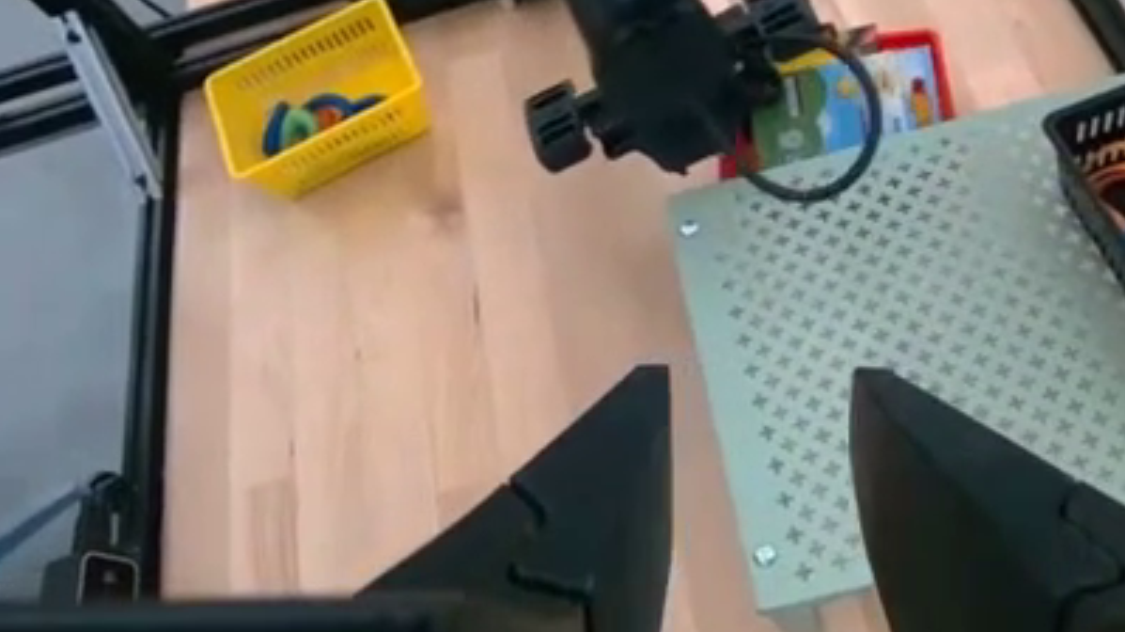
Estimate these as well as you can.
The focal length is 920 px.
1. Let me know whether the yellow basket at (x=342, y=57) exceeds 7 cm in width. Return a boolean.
True
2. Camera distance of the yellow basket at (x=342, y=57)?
74.0 cm
